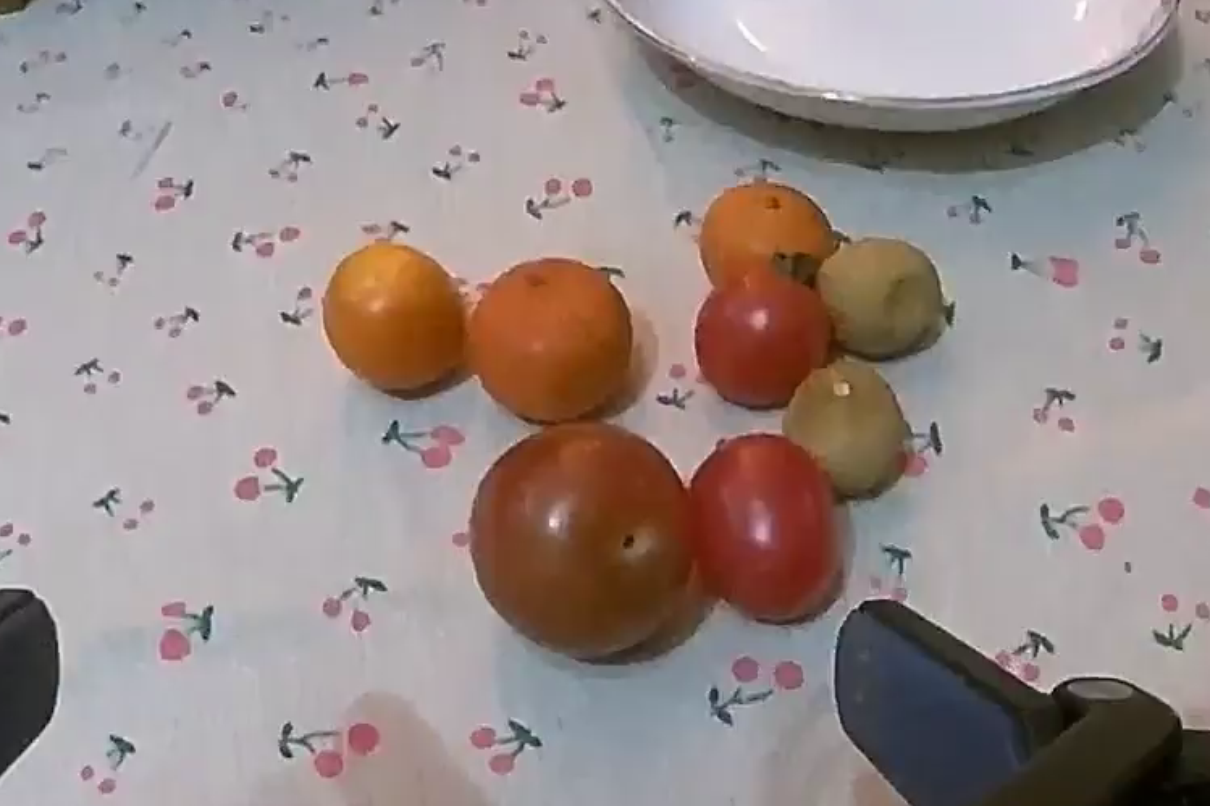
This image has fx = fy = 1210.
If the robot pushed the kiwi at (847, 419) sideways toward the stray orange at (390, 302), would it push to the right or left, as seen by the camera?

left

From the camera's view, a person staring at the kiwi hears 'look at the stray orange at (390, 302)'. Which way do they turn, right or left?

left

